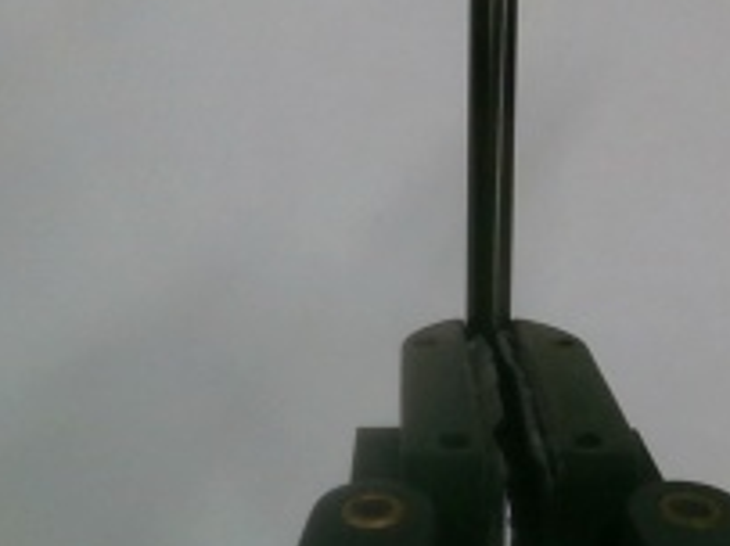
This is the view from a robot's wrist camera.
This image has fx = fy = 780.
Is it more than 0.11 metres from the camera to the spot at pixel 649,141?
Yes
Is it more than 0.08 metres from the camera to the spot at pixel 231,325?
Yes
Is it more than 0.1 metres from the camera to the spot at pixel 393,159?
Yes
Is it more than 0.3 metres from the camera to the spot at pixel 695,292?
No
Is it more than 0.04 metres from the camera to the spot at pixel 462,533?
Yes
